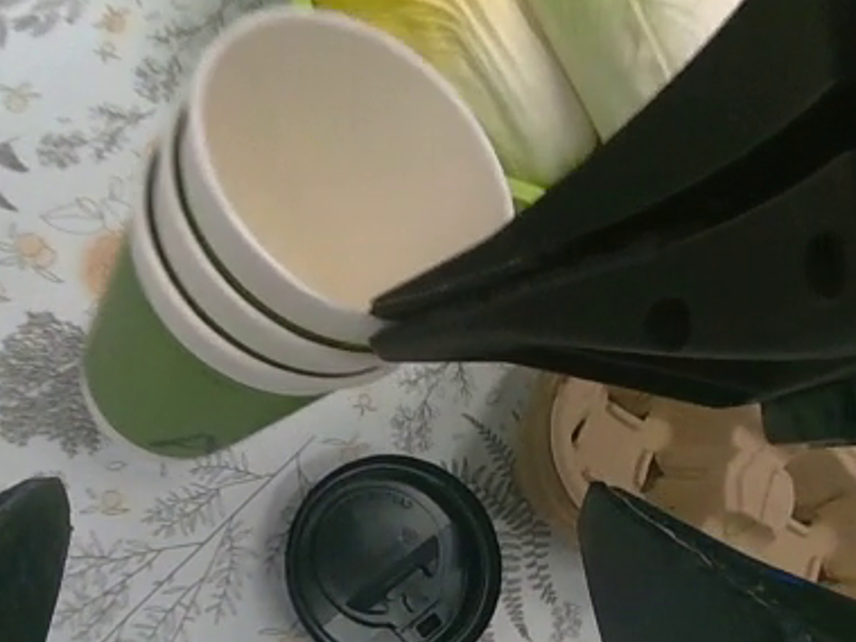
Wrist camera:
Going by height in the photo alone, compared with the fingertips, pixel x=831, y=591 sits lower.
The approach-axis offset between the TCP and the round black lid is 114 millimeters.
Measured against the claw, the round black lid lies right.
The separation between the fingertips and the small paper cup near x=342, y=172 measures 134 millimeters.
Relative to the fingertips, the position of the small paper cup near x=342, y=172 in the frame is higher.
